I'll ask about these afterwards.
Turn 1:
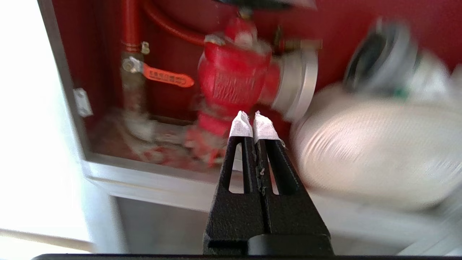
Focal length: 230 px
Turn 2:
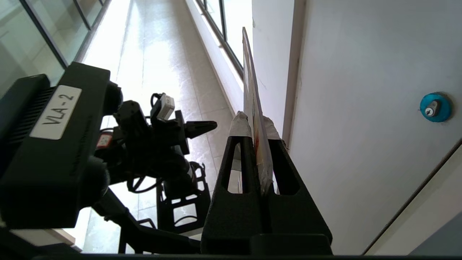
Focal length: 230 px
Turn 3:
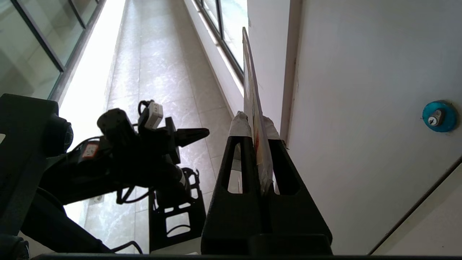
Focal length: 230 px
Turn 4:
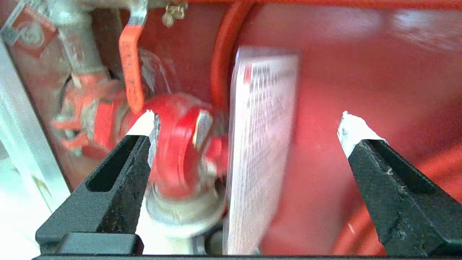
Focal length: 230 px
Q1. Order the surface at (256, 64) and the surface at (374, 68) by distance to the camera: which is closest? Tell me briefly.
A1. The surface at (256, 64) sits closer.

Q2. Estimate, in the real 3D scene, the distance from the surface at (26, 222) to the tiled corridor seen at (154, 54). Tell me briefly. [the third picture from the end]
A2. Looks like 144.5 inches.

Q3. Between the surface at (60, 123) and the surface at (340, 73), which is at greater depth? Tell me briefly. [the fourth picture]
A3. The surface at (60, 123), by depth.

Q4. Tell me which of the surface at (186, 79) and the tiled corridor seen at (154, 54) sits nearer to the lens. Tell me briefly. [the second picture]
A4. That would be the surface at (186, 79).

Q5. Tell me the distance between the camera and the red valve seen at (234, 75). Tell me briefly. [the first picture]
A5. I'd say 11.7 inches.

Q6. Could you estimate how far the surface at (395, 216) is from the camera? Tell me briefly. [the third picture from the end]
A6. 20.2 inches from the camera.

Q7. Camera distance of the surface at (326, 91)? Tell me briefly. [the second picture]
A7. Estimated at 25.8 inches.

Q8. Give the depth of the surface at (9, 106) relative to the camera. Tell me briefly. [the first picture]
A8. Its depth is about 22.5 inches.

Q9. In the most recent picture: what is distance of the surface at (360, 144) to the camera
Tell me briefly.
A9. It's roughly 3.9 inches from the lens.

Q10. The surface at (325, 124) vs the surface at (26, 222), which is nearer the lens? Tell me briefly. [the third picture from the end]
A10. The surface at (26, 222), it seems.

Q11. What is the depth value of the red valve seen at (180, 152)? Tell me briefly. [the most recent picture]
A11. Its depth is about 8.3 inches.

